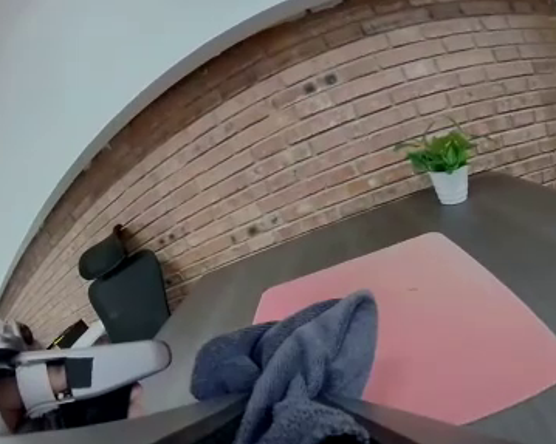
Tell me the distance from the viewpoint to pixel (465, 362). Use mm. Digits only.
186

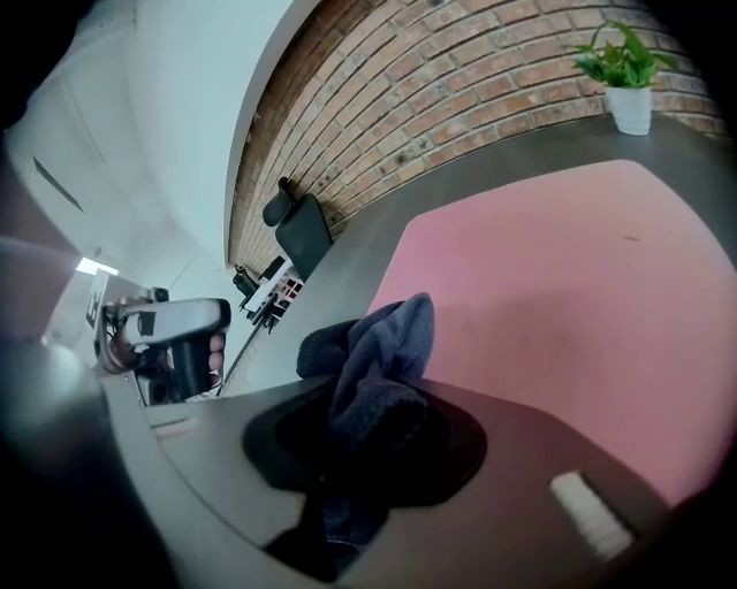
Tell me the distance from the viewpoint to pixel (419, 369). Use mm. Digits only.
119

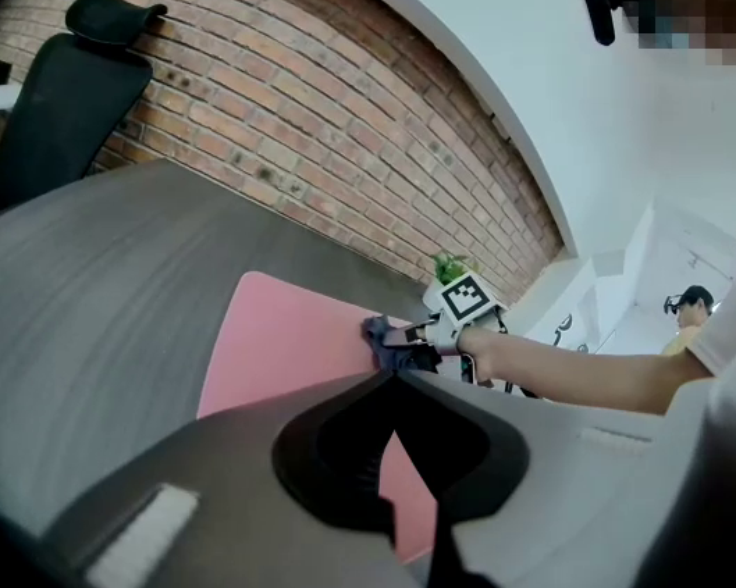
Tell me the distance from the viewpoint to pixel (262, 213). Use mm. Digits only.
530

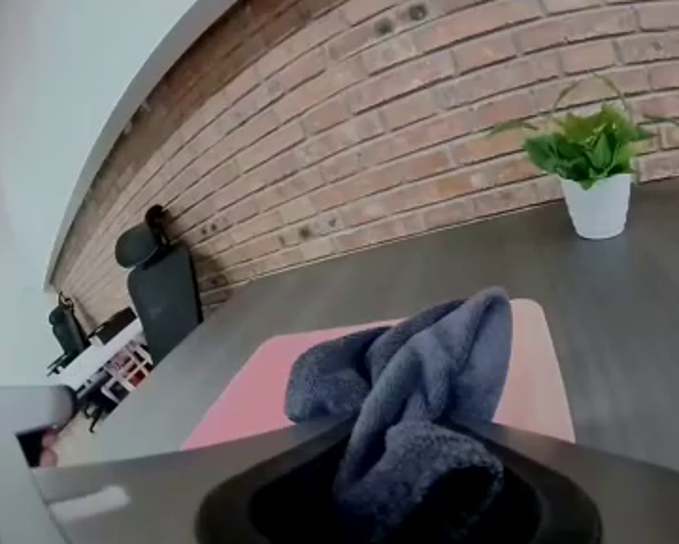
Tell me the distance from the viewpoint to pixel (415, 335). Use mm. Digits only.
116

